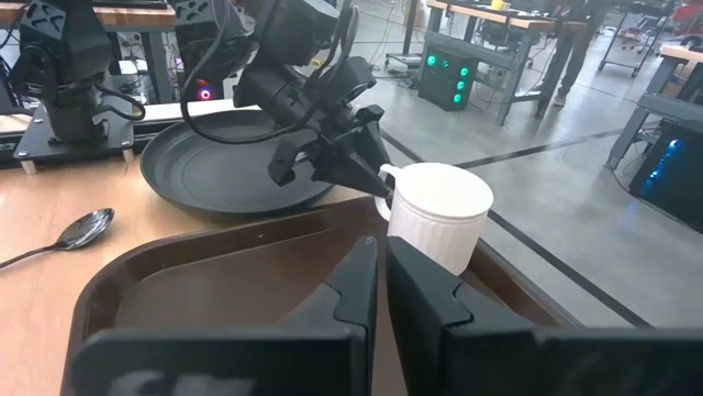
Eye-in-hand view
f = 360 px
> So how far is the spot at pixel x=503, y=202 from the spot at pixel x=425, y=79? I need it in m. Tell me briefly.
About 1.97 m, straight-line.
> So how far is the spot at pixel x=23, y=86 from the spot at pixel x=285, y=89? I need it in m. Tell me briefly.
About 0.31 m, straight-line.
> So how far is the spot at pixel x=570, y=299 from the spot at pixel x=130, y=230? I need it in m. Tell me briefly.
About 1.80 m, straight-line.
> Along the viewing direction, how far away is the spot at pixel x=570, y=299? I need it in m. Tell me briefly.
Close to 1.61 m.
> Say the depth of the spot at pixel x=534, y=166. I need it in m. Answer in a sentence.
It's 2.73 m away.
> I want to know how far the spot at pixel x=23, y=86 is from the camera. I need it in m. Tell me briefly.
Around 0.41 m.
